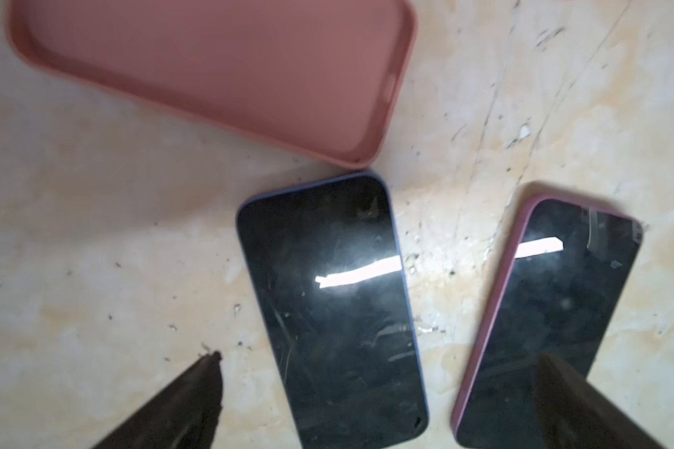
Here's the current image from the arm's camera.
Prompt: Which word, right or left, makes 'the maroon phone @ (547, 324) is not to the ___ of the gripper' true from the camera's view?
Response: Left

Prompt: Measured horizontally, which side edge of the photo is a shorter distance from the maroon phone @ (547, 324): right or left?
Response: Right

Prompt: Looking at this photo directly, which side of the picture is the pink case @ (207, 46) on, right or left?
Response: Left

